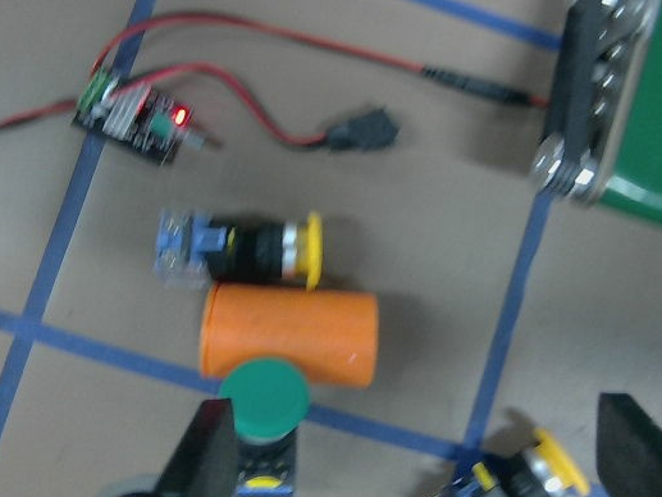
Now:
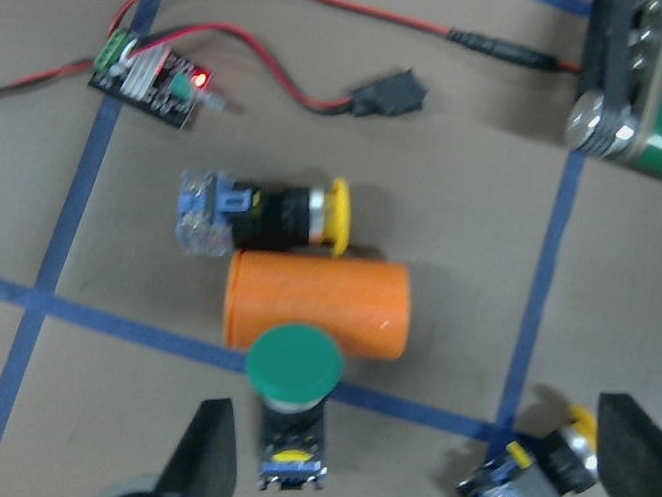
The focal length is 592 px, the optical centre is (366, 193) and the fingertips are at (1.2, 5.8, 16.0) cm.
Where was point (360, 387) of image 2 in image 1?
[333, 409]
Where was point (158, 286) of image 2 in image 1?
[139, 315]
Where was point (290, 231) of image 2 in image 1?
[263, 267]
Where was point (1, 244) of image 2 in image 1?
out of view
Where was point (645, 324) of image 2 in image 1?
[611, 350]
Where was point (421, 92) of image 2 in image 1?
[394, 129]
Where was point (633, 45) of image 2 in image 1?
[597, 85]
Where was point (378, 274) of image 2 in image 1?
[348, 308]
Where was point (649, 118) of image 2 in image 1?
[608, 165]
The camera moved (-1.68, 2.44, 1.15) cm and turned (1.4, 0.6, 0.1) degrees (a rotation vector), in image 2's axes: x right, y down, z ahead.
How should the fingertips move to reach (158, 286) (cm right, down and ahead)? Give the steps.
Match in image 1: (139, 315)
Lens distortion: small
Corrected for the turn = (139, 315) rotated by (-1.4, -0.6, -0.1) degrees = (131, 331)
Shift in y = 331 - 286 = 45 px
Pixels from centre = 331 - 193 = 138 px
Depth = (focal length × move down - pixels from centre × move ahead) / shift = (592 × 2.44 - 138 × 1.15) / 45 = (1444.48 - 158.7) / 45 = 1285.78 / 45 = 28.6 cm
Right of the camera = (x - centre x) × depth / focal length = (158 - 366) × 28.6 / 592 = -10.0 cm
Down from the camera = (y - centre y) × depth / focal length = (286 - 193) × 28.6 / 592 = 4.5 cm
Offset = (right, down, depth) - fingertips = (-10.0, 4.5, 28.6) - (1.2, 5.8, 16.0) = (-11.2, -1.3, 12.6) cm
Is that point where the fingertips would close? no
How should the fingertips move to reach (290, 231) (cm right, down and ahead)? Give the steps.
Match in image 1: (263, 267)
Lens distortion: small
Corrected for the turn = (263, 267) rotated by (-1.4, -0.6, -0.1) degrees = (256, 282)
Shift in y = 282 - 231 = 51 px
Pixels from centre = 282 - 193 = 89 px
Depth = (focal length × move down - pixels from centre × move ahead) / shift = (592 × 2.44 - 89 × 1.15) / 51 = (1444.48 - 102.35) / 51 = 1342.13 / 51 = 26.3 cm
Right of the camera = (x - centre x) × depth / focal length = (290 - 366) × 26.3 / 592 = -3.4 cm
Down from the camera = (y - centre y) × depth / focal length = (231 - 193) × 26.3 / 592 = 1.7 cm
Offset = (right, down, depth) - fingertips = (-3.4, 1.7, 26.3) - (1.2, 5.8, 16.0) = (-4.6, -4.1, 10.3) cm
Is that point where the fingertips would close? no
